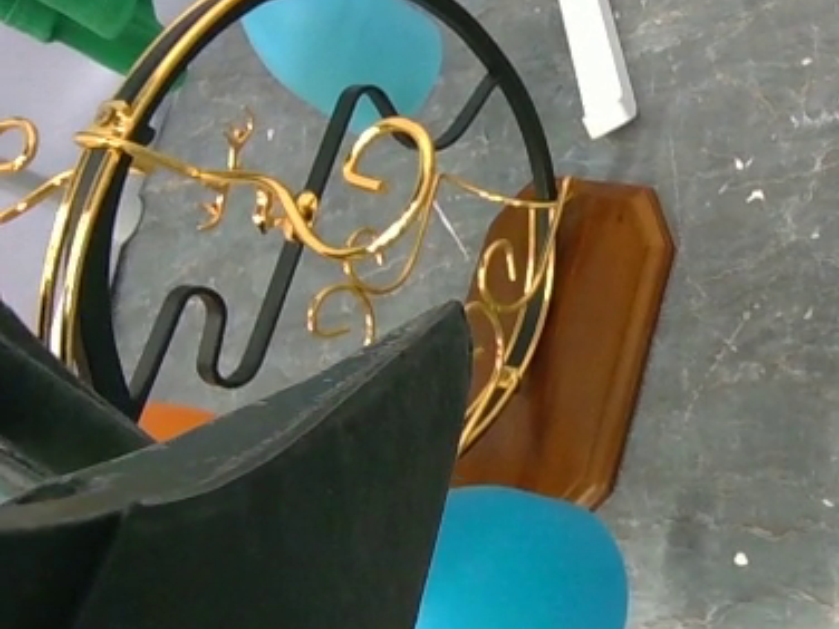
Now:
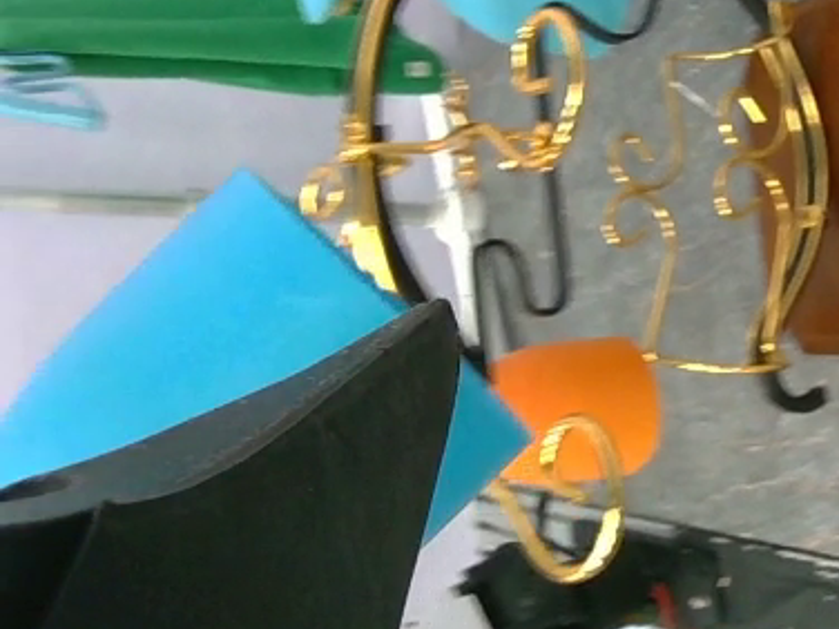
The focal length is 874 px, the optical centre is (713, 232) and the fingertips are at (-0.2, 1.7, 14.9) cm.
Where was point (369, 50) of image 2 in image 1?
[179, 52]
